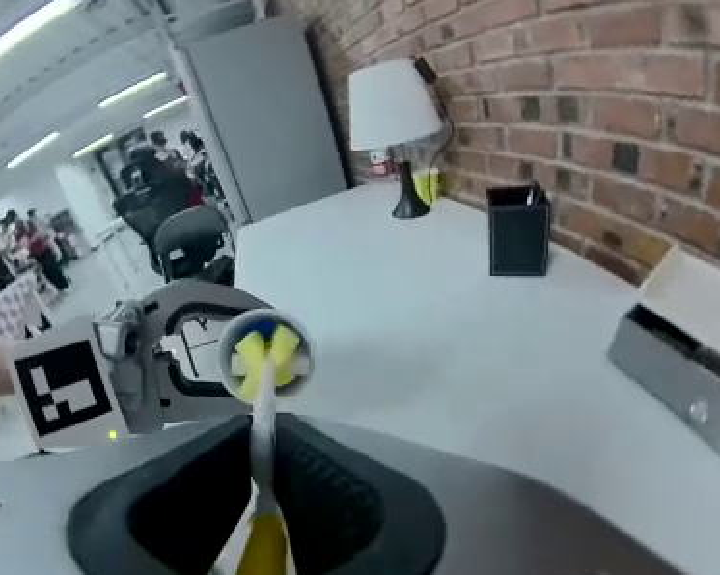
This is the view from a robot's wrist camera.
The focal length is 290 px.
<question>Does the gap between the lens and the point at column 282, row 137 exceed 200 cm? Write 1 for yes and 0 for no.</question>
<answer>0</answer>
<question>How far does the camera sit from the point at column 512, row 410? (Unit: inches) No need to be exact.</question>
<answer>about 12 in</answer>
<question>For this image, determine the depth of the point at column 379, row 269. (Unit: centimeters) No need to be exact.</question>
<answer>about 58 cm</answer>
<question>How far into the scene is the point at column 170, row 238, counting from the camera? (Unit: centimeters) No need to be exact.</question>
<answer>about 135 cm</answer>
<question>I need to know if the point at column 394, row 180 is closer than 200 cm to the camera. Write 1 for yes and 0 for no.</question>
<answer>1</answer>
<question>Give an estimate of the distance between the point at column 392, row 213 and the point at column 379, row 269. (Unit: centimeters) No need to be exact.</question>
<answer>about 26 cm</answer>
